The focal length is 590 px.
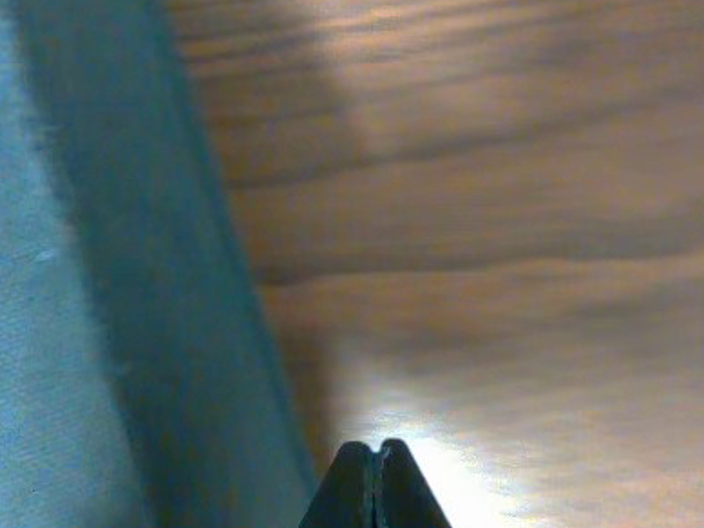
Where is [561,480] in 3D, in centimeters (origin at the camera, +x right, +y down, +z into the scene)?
(5.3, 5.4, 14.5)

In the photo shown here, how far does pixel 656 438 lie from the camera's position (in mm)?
143

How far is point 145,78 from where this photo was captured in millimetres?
159

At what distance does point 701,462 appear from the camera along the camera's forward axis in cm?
14.2

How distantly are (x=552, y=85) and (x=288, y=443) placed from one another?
0.114 m

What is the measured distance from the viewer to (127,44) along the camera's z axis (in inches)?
6.28

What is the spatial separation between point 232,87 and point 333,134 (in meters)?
0.030

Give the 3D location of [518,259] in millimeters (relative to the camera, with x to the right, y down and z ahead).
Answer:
(43, -1, 149)

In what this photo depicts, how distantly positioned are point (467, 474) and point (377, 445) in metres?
0.024

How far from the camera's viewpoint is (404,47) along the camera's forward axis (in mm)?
155

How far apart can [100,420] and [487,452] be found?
100mm

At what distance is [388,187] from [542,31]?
57 mm

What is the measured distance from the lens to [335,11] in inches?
6.19

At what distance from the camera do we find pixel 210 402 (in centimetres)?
15.1

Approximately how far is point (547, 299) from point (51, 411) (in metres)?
0.132

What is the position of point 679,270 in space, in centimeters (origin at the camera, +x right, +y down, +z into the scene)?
(8.2, 0.2, 14.5)

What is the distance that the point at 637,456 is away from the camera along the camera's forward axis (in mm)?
143

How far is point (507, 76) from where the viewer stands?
0.499ft
